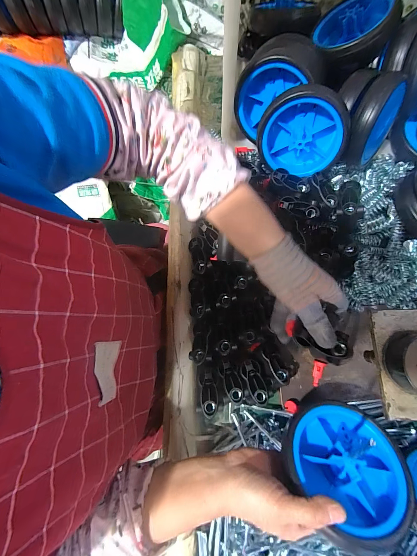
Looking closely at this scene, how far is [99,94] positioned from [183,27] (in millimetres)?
473

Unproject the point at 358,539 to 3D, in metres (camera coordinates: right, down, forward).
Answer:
(0.142, 0.245, 0.236)

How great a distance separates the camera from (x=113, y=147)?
0.839 ft

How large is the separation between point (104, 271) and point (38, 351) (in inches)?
4.14

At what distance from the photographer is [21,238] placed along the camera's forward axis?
0.671ft

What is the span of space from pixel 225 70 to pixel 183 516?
551mm

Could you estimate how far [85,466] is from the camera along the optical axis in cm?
24.3

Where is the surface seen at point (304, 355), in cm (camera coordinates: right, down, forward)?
(15.3, 12.2, 39.1)

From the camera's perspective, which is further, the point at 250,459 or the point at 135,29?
the point at 135,29

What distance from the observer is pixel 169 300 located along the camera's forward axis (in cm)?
41.5

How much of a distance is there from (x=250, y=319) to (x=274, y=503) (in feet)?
0.659

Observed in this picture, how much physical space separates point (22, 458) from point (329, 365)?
379mm

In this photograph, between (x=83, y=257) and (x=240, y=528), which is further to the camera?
(x=240, y=528)

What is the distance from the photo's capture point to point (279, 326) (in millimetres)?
320

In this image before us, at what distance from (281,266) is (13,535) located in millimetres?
294

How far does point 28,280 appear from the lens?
0.661ft

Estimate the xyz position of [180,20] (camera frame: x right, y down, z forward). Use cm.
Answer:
(-5.8, -55.6, 52.0)

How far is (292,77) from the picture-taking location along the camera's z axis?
355 millimetres

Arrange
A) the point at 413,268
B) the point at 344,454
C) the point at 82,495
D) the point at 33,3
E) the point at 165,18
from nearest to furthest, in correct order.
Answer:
the point at 82,495 < the point at 344,454 < the point at 413,268 < the point at 165,18 < the point at 33,3

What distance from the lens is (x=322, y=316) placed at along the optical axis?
0.862 ft

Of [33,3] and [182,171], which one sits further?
[33,3]

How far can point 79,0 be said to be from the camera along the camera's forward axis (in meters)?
0.587

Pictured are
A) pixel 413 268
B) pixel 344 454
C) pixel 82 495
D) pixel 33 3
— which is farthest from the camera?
pixel 33 3
